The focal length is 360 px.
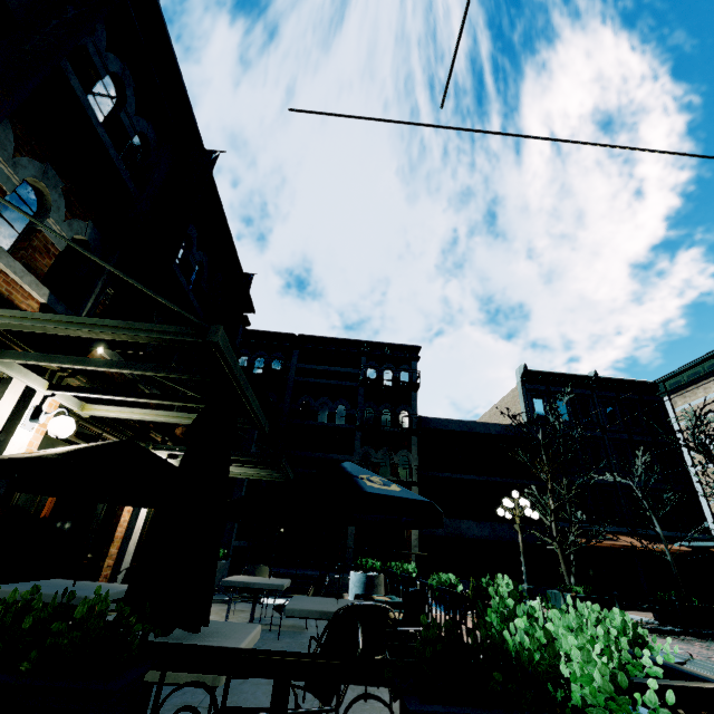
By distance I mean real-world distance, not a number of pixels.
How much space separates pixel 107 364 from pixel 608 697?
489 cm

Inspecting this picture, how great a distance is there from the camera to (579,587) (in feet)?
39.6

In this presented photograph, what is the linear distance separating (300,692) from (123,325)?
438cm

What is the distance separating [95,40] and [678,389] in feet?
92.7

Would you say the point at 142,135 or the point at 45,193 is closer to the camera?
the point at 45,193

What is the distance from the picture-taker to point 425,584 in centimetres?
641

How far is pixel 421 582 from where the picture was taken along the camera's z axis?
6.72 metres

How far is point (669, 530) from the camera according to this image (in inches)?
832

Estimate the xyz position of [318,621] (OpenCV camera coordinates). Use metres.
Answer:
(-0.85, 5.82, 7.85)

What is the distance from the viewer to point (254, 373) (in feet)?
64.0

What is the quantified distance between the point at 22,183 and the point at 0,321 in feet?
9.00

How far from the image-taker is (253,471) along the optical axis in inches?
378

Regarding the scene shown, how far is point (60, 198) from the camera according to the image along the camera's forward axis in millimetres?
5184

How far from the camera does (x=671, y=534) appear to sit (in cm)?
2064

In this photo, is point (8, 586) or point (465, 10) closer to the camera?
point (465, 10)

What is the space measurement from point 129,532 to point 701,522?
97.5ft

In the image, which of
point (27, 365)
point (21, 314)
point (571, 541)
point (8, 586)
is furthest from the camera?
point (571, 541)

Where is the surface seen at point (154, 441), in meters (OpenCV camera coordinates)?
(-4.75, 1.98, 8.38)

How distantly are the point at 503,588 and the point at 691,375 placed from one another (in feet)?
77.5

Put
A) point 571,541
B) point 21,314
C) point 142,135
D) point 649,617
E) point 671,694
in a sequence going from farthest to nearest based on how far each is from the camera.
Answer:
1. point 649,617
2. point 571,541
3. point 142,135
4. point 21,314
5. point 671,694

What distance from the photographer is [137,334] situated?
3352 mm

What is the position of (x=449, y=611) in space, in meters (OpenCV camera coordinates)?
(1.33, 3.68, 5.15)

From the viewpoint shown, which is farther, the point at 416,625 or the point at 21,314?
the point at 416,625
